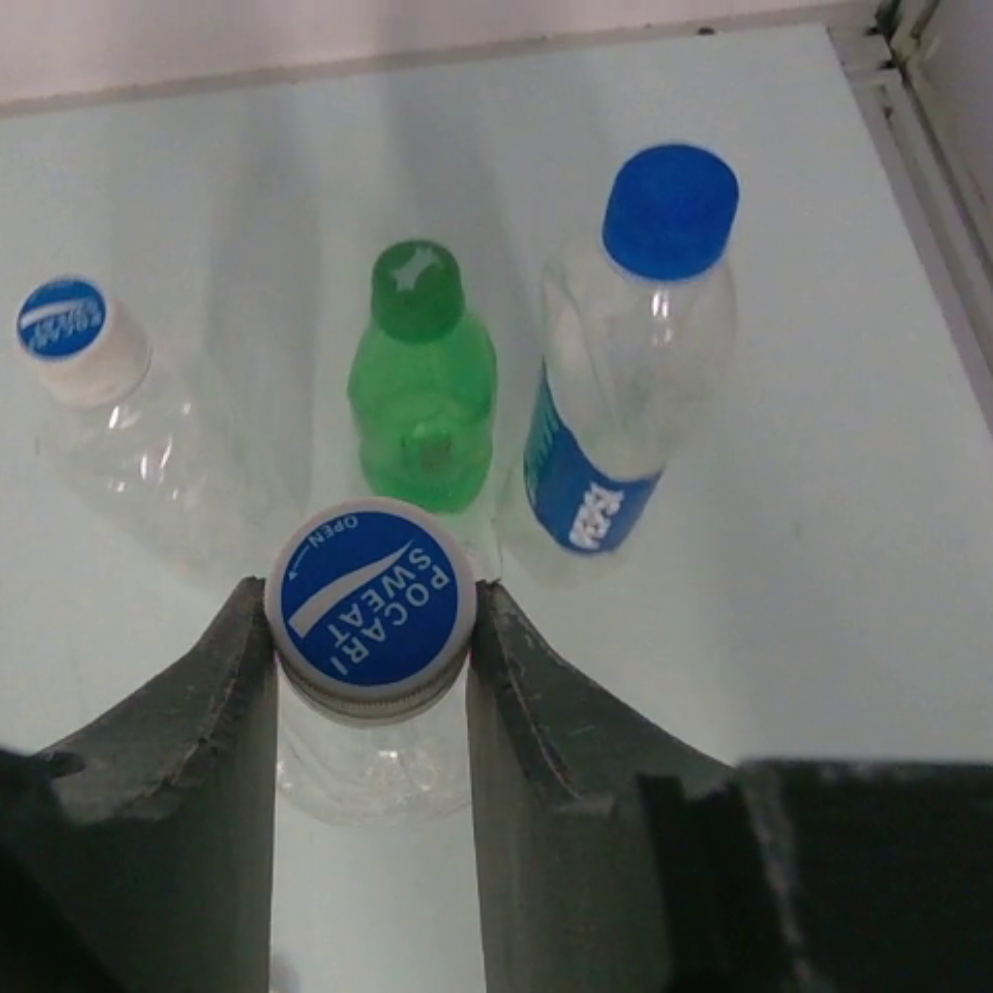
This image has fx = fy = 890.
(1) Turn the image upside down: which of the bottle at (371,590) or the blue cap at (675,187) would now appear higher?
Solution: The bottle.
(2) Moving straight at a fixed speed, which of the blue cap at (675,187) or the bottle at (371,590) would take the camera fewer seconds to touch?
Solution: The bottle.
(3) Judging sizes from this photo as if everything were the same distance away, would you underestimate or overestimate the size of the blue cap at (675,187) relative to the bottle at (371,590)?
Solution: Underestimate.
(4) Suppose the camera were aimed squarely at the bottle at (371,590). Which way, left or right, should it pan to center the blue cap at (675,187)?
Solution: Right.
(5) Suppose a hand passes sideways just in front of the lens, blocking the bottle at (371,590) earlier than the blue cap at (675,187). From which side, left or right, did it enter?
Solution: Left.
